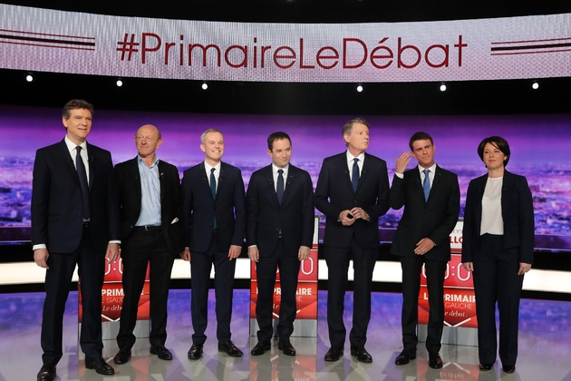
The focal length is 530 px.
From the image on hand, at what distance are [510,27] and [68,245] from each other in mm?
5891

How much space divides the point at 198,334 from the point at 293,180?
61.7 inches

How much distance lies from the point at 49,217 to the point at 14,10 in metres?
4.03

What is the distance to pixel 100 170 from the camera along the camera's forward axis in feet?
13.6

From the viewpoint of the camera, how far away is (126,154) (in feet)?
27.5

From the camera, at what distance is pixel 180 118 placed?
8500 millimetres

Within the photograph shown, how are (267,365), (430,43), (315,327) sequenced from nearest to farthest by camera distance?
(267,365)
(315,327)
(430,43)

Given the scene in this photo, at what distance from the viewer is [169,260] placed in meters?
4.55

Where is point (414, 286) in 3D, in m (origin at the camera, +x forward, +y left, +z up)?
(4.55, -1.12, -0.83)

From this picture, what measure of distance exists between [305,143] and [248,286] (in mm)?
2446

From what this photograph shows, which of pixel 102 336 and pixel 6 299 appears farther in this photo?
pixel 6 299

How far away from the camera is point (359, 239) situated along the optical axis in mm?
4520

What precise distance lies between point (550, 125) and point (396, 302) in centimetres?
364

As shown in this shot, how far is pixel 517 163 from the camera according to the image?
8.17 m

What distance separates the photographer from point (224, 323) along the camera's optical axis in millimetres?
4672

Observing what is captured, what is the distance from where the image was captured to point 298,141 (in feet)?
28.1

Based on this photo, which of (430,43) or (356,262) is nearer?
(356,262)

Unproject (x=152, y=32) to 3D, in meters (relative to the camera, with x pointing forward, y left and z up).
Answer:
(7.07, 1.78, 2.12)

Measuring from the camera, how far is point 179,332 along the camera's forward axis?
5477 millimetres

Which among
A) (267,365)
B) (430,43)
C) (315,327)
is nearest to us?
(267,365)

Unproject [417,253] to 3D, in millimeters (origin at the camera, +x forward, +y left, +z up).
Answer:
(4453, -1115, -532)

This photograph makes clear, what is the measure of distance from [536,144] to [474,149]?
891 mm
